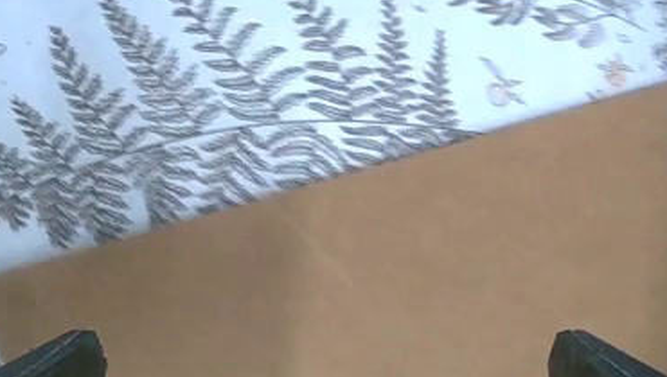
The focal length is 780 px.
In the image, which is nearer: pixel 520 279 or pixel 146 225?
pixel 146 225

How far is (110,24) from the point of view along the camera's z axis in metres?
0.202

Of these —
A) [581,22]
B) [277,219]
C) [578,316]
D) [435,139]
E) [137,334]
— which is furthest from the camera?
[581,22]

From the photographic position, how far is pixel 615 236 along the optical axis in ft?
0.951

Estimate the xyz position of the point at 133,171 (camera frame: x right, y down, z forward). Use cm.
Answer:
(-5.1, -0.4, 20.0)

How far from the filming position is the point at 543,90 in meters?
0.281

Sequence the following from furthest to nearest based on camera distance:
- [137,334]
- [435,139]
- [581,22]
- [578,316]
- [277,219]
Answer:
[581,22] → [578,316] → [435,139] → [277,219] → [137,334]

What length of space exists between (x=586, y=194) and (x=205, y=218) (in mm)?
149

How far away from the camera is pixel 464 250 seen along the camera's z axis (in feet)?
0.824

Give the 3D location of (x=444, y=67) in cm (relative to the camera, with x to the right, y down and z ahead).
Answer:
(3.7, -4.0, 25.9)

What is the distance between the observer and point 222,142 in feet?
0.700

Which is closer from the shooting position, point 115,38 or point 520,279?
point 115,38

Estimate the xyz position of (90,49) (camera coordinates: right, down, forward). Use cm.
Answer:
(-6.1, -3.5, 19.9)

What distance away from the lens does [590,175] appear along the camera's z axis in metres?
0.287

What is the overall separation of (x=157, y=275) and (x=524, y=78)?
0.150 m

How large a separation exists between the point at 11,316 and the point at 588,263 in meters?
0.196

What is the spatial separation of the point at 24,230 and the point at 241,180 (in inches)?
2.30

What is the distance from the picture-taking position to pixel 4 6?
0.190 metres

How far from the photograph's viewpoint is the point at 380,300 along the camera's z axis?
0.232 metres

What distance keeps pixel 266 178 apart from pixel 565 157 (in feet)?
0.396

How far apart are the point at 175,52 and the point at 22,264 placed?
0.225 feet

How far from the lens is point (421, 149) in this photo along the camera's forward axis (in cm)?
24.8

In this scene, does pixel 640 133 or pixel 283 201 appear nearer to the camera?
pixel 283 201
